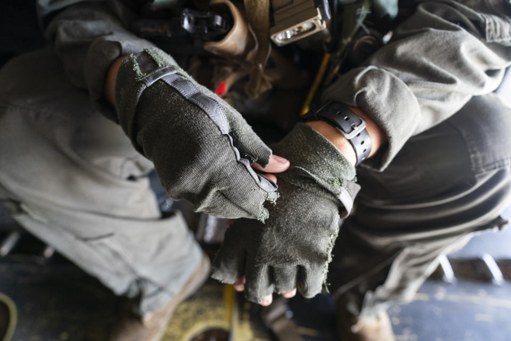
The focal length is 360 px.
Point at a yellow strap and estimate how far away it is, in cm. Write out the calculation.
Pixel: (315, 83)
Endpoints: (302, 114), (329, 53)
Apparent span = √((329 − 302)² + (114 − 53)²) = 67 px
Real span ≈ 8.5 cm
Depth = focal length × real span / apparent span = 360 × 8.5 / 67 = 45.7 cm
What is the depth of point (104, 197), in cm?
51.1
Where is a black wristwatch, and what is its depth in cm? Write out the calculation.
Pixel: (345, 126)
Endpoints: (321, 106), (370, 148)
Apparent span = √((370 − 321)² + (148 − 106)²) = 65 px
Real span ≈ 6.4 cm
Depth = focal length × real span / apparent span = 360 × 6.4 / 65 = 35.4 cm
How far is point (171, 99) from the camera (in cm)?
31.7
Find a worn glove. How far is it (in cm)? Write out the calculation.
Pixel: (293, 222)
Endpoints: (248, 299), (335, 147)
Apparent span = √((335 − 248)² + (299 − 147)²) = 175 px
Real span ≈ 17.0 cm
Depth = focal length × real span / apparent span = 360 × 17.0 / 175 = 35.0 cm
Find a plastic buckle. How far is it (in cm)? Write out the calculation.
Pixel: (205, 24)
Endpoints: (181, 20), (230, 28)
Apparent span = √((230 − 181)² + (28 − 20)²) = 50 px
Real span ≈ 5.5 cm
Depth = focal length × real span / apparent span = 360 × 5.5 / 50 = 39.6 cm
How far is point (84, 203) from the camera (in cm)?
50.7
